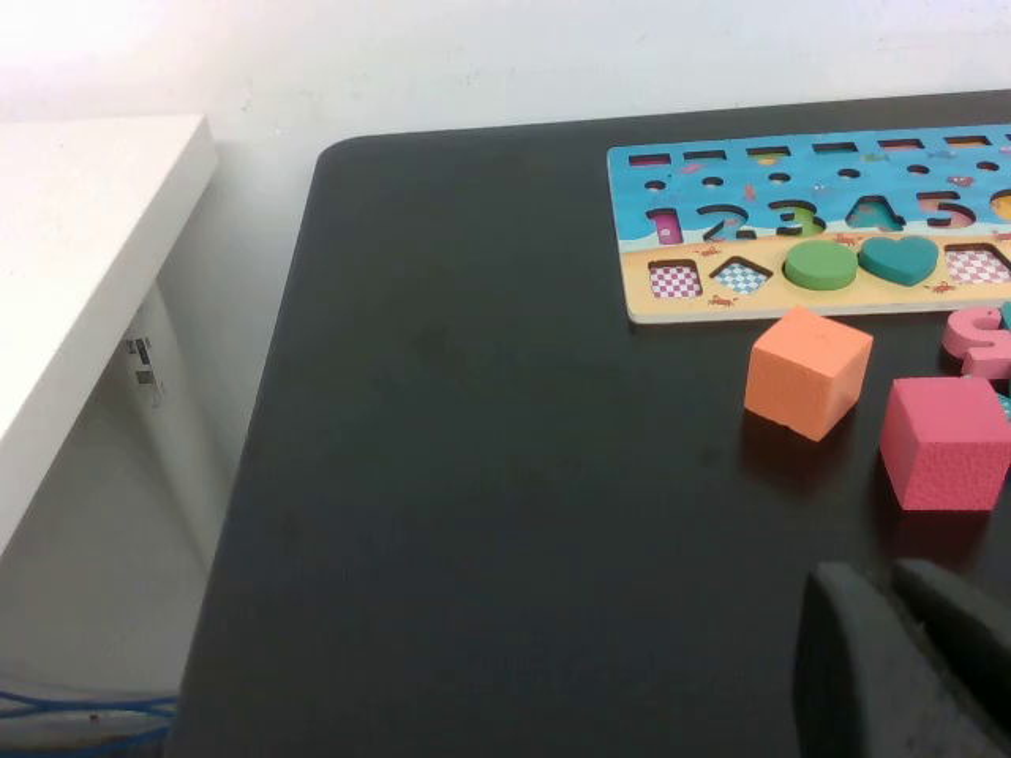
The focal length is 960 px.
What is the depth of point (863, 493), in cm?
37.1
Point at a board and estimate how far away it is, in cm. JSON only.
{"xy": [711, 213], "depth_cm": 53.0}
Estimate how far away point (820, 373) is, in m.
0.38
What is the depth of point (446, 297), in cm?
48.8
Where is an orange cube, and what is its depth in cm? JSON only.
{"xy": [809, 362], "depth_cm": 38.3}
